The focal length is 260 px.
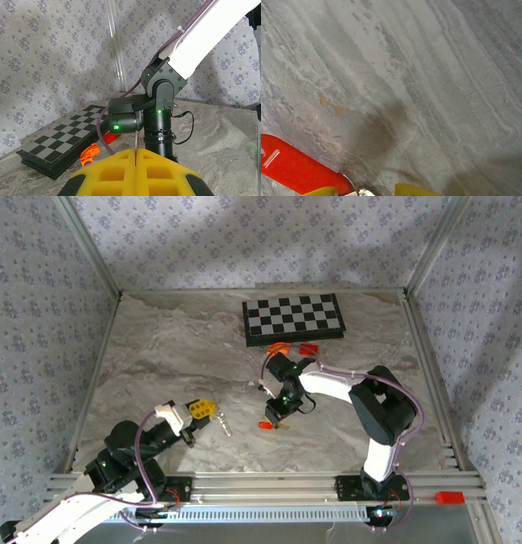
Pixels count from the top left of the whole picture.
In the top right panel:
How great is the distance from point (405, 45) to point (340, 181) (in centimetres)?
6.1

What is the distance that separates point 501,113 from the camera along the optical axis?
0.262 feet

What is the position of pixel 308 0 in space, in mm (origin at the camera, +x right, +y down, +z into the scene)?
(-29, -34, 86)

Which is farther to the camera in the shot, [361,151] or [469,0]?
[361,151]

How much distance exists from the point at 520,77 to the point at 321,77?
6.5cm

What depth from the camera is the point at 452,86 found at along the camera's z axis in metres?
0.081

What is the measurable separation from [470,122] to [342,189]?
2.27 inches

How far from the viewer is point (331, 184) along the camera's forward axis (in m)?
0.101

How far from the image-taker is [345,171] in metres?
0.105

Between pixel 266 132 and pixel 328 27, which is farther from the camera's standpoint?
pixel 266 132

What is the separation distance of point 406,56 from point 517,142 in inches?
1.68

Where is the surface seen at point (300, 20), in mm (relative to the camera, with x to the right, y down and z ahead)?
(-33, -28, 89)

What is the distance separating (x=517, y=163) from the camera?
0.273 ft

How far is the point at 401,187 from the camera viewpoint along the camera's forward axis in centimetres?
8.8

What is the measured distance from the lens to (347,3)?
3.24 inches

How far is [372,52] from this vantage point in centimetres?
8.5

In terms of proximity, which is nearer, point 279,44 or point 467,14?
point 467,14

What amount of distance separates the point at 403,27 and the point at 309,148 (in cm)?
6.4

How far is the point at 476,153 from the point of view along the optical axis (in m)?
0.086

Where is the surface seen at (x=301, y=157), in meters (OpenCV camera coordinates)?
(-0.036, 0.023, 0.096)
